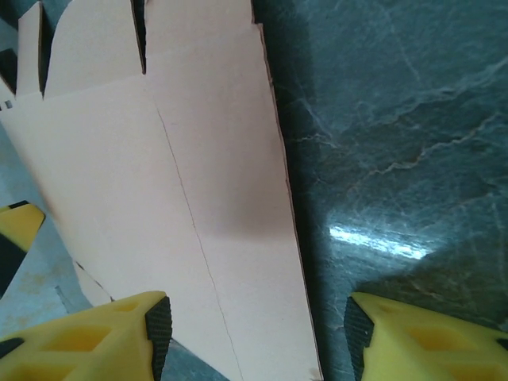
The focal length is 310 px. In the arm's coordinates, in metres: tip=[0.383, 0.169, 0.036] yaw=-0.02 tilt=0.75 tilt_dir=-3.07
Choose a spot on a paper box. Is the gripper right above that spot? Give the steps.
Paper box: at (159, 175)
Where the gripper would land: (286, 279)
Error right in the image: about -0.065 m
Error up in the image: about 0.018 m
Image right, in the arm's axes = (cos(yaw), sin(yaw)) = (cos(-0.02), sin(-0.02)) = (1.000, -0.020)
Image up, in the arm's axes = (-sin(yaw), cos(yaw)) = (0.020, 1.000)
Move = error right * image right + error up * image up = -0.065 * (1.000, -0.020) + 0.018 * (0.020, 1.000) = (-0.065, 0.019) m
Goal = tip + move = (0.383, 0.169) + (-0.065, 0.019) = (0.318, 0.188) m
Length of the move = sqrt((-0.065)^2 + 0.019^2) = 0.068 m
Lined up (within 0.02 m)? 0.068 >= 0.02, so no
